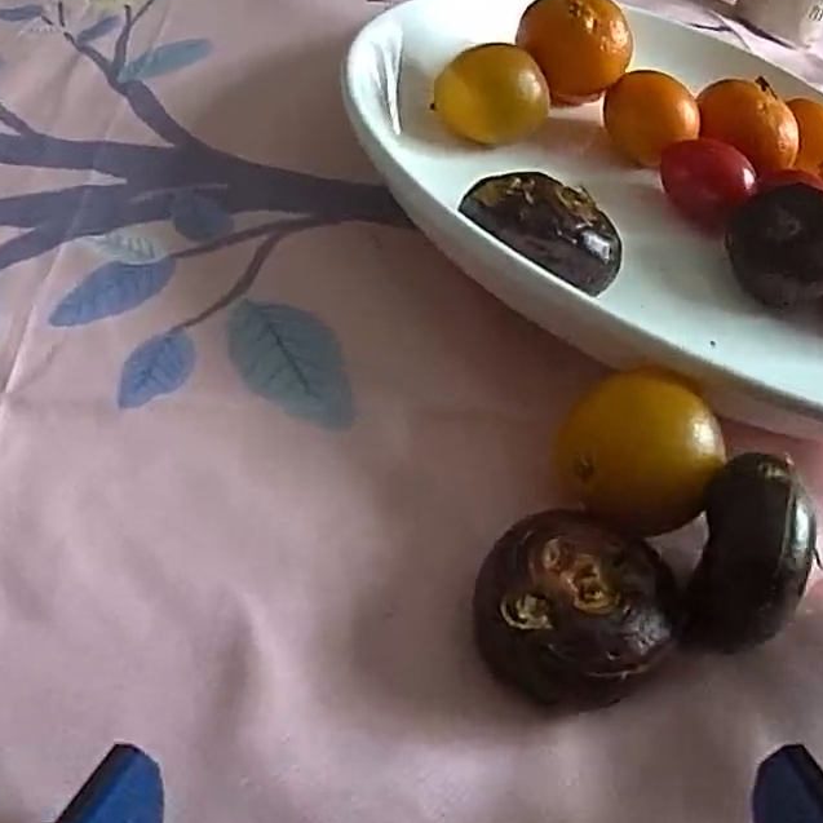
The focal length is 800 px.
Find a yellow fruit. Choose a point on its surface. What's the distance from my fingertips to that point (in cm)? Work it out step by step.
Where the fingertips would meet: at (453, 737), depth ≈ 13.1 cm
Yellow fruit: at (637, 448), depth ≈ 15.4 cm
Ahead = object depth - fingertip depth = 15.4 - 13.1 = 2.3 cm
Right of the fingertips ≈ 3.6 cm
Down from the fingertips ≈ -5.1 cm
Distance = √(ahead² + right² + down²) = √(2.3² + 3.6² + (-5.1)²) = 6.7 cm
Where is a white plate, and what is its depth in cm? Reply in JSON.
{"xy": [673, 308], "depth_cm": 21.7}
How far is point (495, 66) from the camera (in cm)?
22.2
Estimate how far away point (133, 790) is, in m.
0.105
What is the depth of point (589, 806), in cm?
14.1
